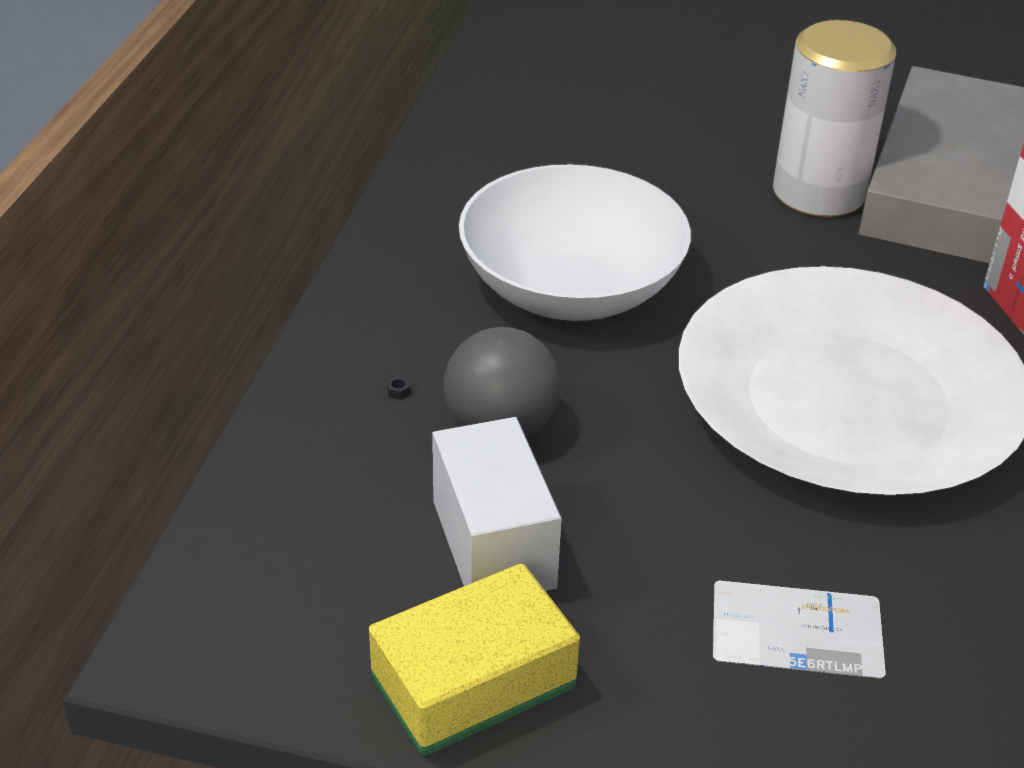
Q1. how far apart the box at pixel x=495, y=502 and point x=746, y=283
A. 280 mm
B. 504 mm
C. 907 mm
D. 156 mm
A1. A

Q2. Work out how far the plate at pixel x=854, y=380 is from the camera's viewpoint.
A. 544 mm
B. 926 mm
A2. B

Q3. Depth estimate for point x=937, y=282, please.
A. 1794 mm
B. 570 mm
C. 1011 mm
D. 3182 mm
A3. C

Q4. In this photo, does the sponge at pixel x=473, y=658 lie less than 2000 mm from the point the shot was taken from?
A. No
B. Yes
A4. B

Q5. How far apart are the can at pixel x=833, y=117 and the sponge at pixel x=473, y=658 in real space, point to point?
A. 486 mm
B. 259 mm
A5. A

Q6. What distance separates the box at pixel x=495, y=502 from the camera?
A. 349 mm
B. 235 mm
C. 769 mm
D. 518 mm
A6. C

